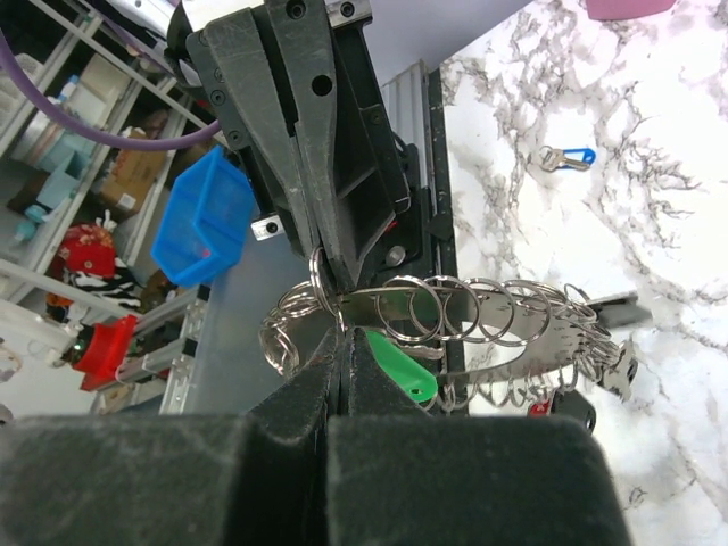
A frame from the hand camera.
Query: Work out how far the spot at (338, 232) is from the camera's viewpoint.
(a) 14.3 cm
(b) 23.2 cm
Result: a
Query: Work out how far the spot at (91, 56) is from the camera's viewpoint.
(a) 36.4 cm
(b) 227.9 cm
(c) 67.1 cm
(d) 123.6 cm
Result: b
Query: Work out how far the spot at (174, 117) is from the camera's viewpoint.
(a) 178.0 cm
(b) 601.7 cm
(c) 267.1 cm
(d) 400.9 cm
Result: c
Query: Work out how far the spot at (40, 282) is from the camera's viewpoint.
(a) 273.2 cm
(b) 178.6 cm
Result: b
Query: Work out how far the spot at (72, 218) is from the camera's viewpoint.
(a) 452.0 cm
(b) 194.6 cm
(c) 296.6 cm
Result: b
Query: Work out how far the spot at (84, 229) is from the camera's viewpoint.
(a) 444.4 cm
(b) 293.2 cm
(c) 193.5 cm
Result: c
